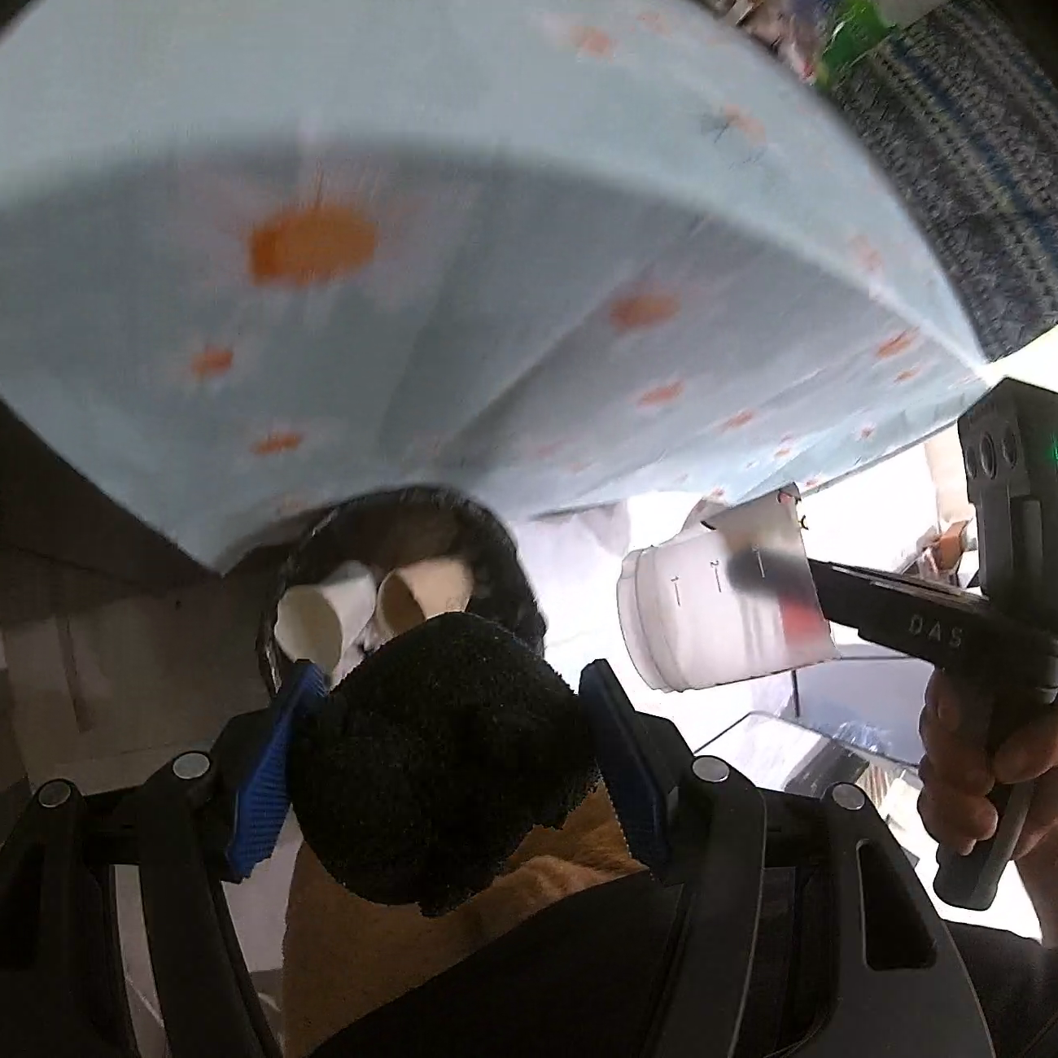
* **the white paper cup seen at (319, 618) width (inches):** 2.6
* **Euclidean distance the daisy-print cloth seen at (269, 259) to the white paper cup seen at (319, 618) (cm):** 32.9
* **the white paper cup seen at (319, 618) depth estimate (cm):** 38.1
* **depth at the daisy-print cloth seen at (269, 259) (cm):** 8.1
